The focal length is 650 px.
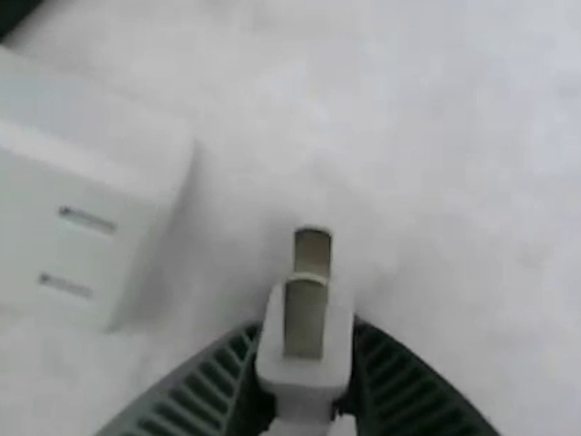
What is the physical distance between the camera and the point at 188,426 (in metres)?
0.093

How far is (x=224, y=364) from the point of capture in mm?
111

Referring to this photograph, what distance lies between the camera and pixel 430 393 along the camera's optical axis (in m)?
0.101

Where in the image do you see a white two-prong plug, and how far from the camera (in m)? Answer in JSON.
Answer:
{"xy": [306, 329], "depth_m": 0.107}

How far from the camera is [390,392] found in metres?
0.102

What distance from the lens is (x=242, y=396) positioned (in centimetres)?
10.3

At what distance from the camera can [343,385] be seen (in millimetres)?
108

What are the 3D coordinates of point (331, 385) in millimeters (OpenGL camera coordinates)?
(7, -28, -108)

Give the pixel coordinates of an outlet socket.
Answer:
(14, 205)

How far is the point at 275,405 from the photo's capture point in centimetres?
11.5

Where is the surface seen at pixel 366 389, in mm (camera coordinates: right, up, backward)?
(12, -28, -104)

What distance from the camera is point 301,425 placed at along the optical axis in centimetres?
12.0

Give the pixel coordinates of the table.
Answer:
(557,86)

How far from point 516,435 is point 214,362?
10.2 cm

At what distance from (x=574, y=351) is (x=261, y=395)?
3.44 inches

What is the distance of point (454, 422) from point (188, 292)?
7.8 centimetres
